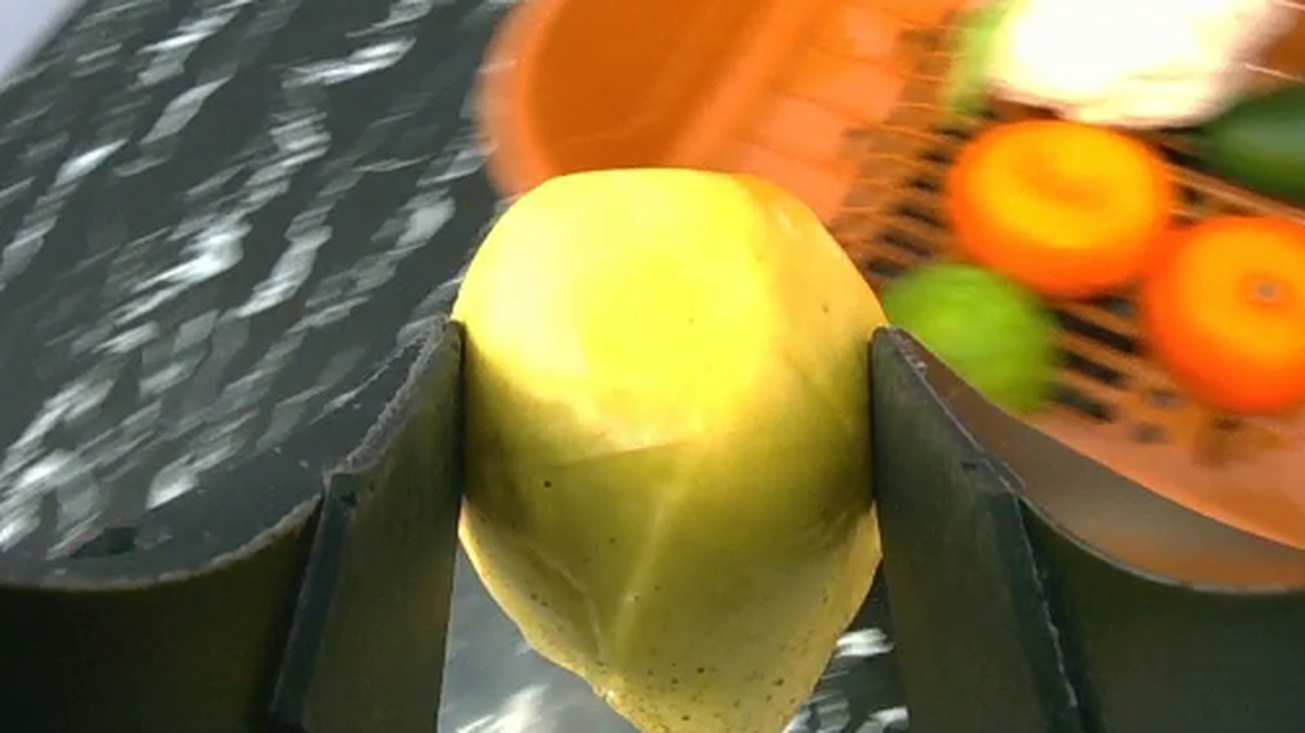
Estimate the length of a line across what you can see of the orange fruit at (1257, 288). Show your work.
Actual size: about 7.2 cm
Endpoints: (1257, 218), (1257, 413)
Size in pixels = 413 - 218 = 195 px
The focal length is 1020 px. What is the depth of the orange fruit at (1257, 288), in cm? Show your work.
Depth = focal length * actual size / size in pixels = 1020 * 7.2 / 195 = 37.7 cm
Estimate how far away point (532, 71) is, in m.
0.38
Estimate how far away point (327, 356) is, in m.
0.53
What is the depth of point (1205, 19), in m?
0.38
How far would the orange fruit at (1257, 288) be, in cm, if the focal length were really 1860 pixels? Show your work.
Depth = focal length * actual size / size in pixels = 1860 * 7.2 / 195 = 68.7 cm
